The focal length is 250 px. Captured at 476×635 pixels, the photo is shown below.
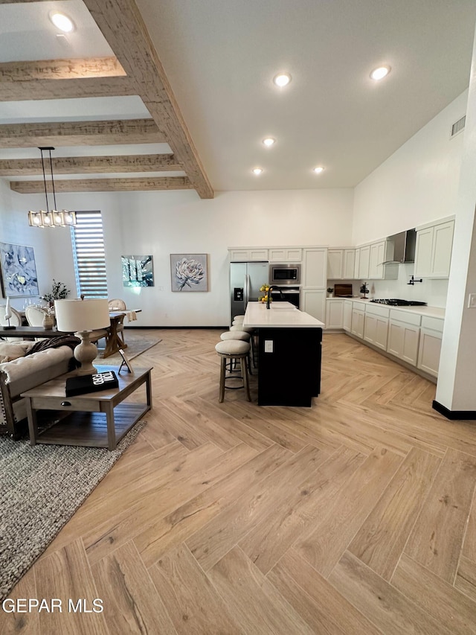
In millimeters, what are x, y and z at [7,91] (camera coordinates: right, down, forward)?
(-2416, -2365, 2590)

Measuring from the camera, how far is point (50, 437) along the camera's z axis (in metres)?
2.01

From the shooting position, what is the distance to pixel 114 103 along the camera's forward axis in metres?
3.04

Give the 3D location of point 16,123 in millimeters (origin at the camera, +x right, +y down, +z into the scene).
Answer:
(-3201, -2798, 3570)

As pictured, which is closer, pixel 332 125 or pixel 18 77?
pixel 18 77

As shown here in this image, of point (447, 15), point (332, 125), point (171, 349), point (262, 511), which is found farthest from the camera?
point (171, 349)

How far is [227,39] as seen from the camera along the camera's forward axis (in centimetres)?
221

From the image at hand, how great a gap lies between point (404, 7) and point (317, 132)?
5.54ft

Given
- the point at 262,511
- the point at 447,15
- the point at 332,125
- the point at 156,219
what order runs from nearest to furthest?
the point at 262,511 → the point at 447,15 → the point at 332,125 → the point at 156,219

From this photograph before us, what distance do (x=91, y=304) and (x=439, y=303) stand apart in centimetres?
434

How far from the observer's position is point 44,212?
4.21 metres

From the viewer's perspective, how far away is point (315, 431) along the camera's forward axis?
2123 millimetres

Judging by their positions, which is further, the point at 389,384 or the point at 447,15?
the point at 389,384

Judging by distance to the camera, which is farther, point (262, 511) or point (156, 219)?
point (156, 219)

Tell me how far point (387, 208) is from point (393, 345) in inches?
104

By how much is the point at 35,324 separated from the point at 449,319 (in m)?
5.51

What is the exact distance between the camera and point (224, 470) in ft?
5.54

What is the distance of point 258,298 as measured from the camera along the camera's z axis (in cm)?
546

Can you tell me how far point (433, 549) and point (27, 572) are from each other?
1.88 meters

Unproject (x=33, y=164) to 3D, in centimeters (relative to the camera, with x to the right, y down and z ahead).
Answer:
(-387, -288, 466)

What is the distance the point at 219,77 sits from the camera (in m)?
2.60

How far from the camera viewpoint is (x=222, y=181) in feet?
18.0

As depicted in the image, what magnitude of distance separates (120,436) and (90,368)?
63cm
